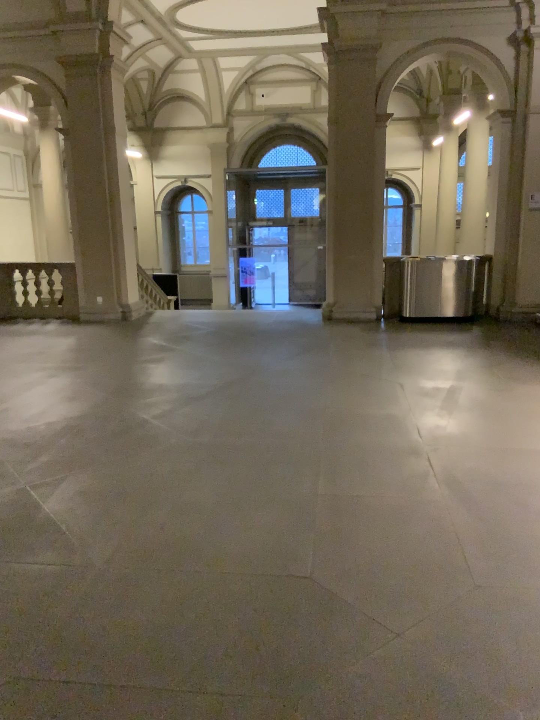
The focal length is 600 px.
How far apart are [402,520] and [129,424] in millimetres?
2456

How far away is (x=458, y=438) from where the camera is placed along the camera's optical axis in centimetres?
440

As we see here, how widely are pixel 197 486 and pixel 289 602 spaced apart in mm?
1284

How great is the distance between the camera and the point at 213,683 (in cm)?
211

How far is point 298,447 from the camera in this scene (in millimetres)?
4309

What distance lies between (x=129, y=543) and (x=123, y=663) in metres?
0.87

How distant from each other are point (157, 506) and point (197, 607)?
3.25 ft

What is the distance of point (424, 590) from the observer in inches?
102

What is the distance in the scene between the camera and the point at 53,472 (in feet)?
12.8

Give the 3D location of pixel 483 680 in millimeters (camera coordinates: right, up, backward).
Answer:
(746, -1141, -2086)

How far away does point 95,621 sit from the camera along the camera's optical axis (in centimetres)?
243

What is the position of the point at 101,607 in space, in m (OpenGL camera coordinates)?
(-0.70, -1.07, -2.52)

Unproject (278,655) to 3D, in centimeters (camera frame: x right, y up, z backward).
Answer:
(4, -112, -223)

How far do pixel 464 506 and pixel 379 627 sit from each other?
1199 mm

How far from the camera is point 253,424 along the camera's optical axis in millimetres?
4801

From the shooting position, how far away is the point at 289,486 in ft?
12.0

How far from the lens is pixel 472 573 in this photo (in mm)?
2705
